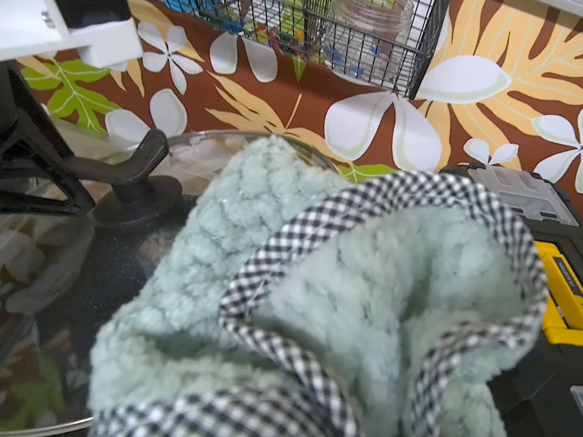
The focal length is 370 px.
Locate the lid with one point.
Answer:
(0, 302)

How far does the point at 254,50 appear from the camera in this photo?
1.777 feet

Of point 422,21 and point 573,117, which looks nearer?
point 422,21

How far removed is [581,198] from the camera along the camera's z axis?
0.49 m

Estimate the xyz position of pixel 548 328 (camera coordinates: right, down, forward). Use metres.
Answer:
(0.227, 0.091, 0.291)

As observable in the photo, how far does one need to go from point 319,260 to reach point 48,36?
0.20m

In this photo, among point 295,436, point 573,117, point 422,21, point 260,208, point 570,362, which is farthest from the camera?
point 573,117

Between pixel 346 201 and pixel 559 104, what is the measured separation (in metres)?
0.51

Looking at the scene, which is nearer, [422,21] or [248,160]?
[248,160]

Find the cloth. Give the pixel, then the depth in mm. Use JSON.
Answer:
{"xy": [313, 319], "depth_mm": 76}

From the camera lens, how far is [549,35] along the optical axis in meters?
0.40

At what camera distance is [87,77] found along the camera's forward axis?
2.198 feet

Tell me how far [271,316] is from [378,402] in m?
0.03

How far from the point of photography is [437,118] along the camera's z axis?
1.650ft

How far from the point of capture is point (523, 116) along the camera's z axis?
1.505ft

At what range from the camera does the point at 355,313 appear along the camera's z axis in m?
0.07

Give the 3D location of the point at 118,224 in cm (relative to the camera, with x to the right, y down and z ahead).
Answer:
(-11.9, 0.4, 28.6)

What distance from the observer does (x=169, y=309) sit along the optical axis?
0.09 metres

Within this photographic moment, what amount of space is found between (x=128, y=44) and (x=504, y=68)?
1.405ft
